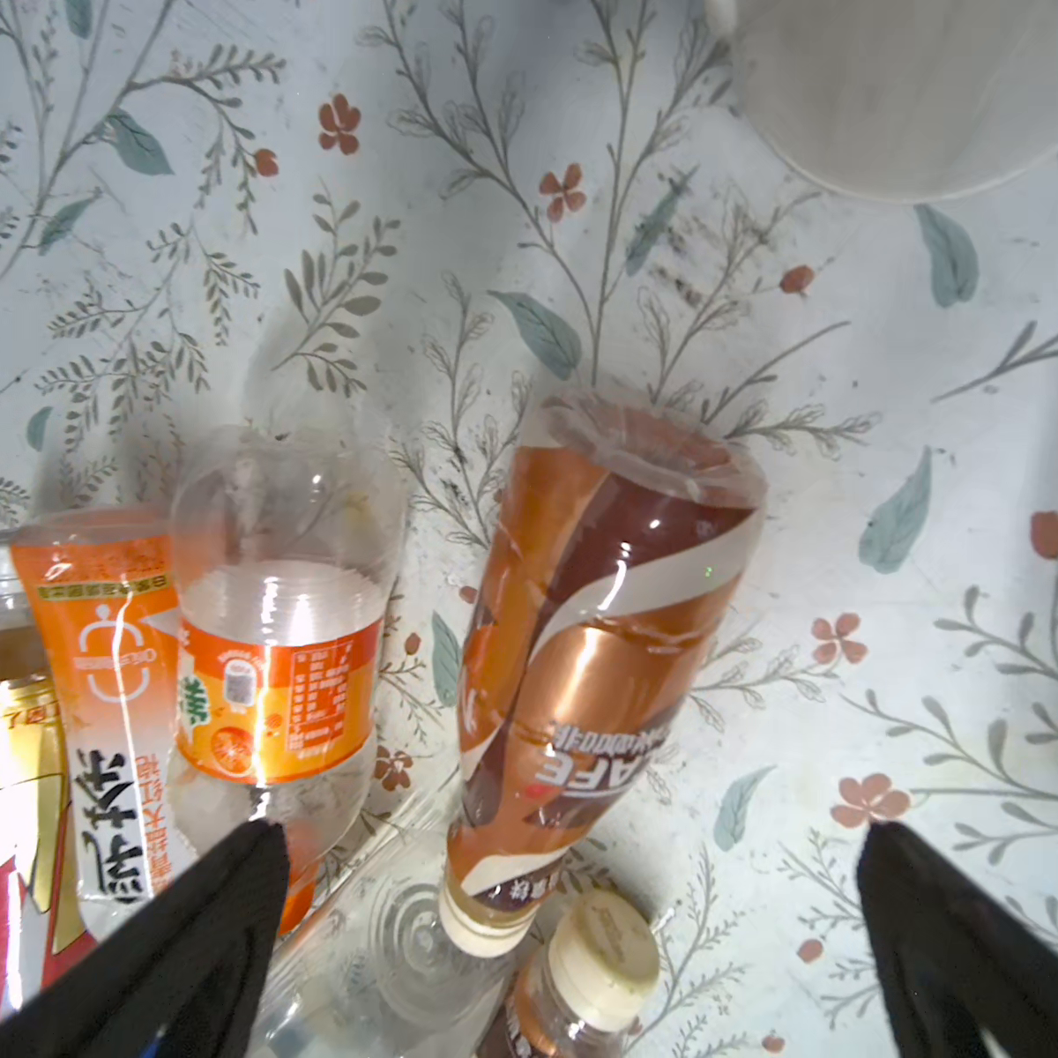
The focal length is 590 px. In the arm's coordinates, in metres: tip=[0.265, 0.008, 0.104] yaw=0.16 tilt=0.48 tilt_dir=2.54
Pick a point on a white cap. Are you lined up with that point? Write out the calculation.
White cap: at (601, 953)
Spot straight below the gripper: (632, 734)
Gap right in the picture: about -0.016 m
Gap up in the picture: about -0.080 m
Picture right, in the arm's axes = (cos(yaw), sin(yaw)) = (cos(0.16), sin(0.16)) = (0.987, 0.159)
Picture up, in the arm's axes = (-sin(yaw), cos(yaw)) = (-0.159, 0.987)
Move = gap right * picture right + gap up * picture up = -0.016 * (0.987, 0.159) + (-0.080) * (-0.159, 0.987) = (-0.003, -0.082) m
Target = tip + move = (0.265, 0.008) + (-0.003, -0.082) = (0.262, -0.074) m
Length of the move = sqrt((-0.003)^2 + (-0.082)^2) = 0.082 m
Lined up (within 0.02 m)? 0.082 >= 0.02, so no
